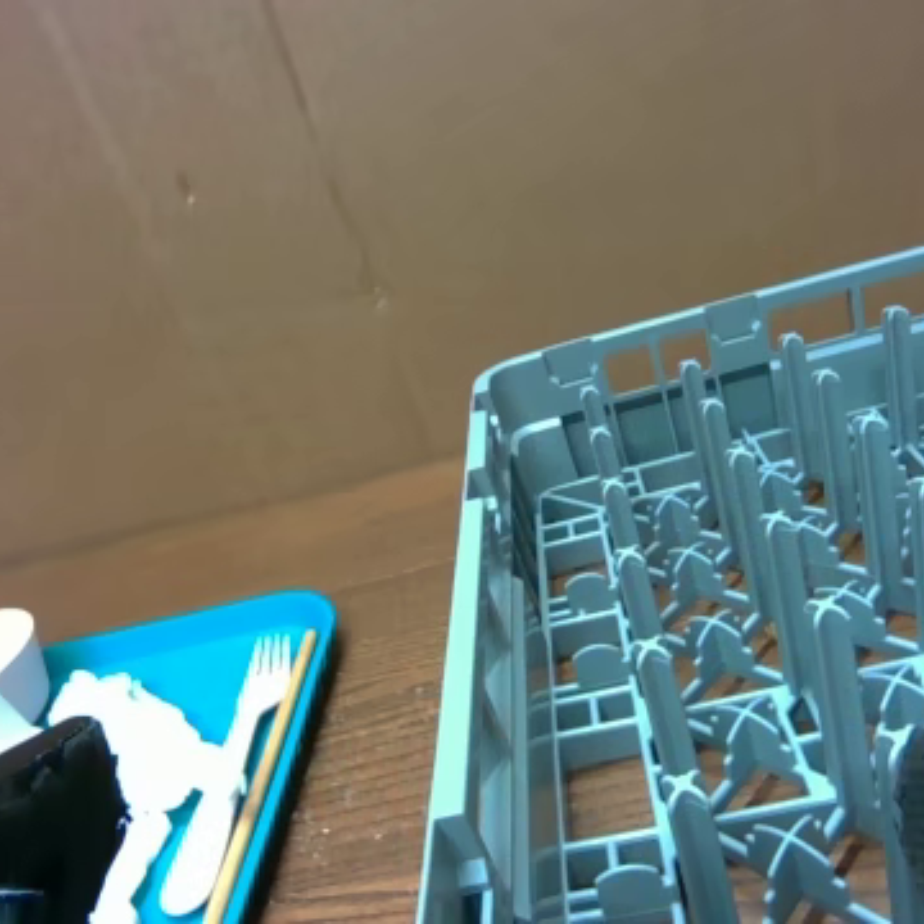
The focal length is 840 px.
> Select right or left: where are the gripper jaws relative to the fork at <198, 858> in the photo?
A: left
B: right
B
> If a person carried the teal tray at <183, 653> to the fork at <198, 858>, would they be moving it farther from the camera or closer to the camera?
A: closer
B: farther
A
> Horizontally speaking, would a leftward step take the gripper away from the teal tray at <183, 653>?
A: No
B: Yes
A
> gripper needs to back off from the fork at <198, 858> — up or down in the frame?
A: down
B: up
B
